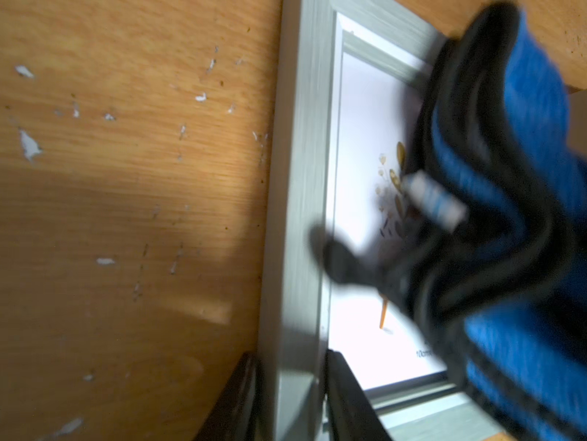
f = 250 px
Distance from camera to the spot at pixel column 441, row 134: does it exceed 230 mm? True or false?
False

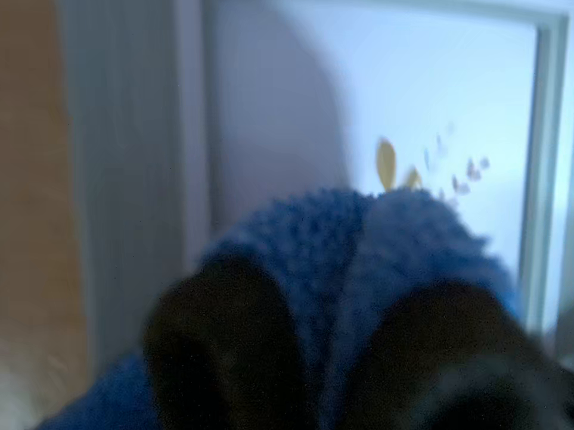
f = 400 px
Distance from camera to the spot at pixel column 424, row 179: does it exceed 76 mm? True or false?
True

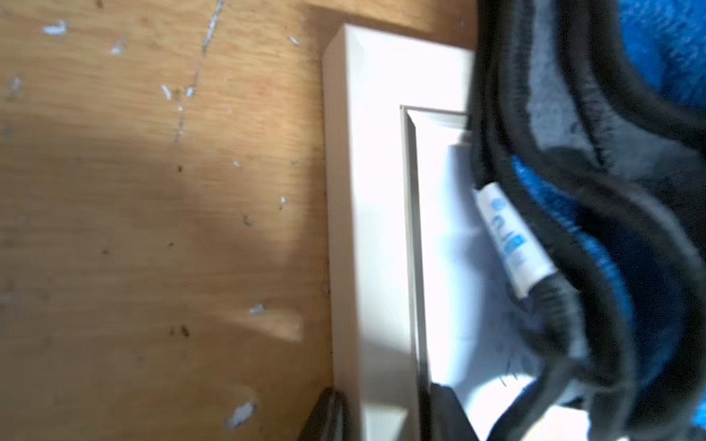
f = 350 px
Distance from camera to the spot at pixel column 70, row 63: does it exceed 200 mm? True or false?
False

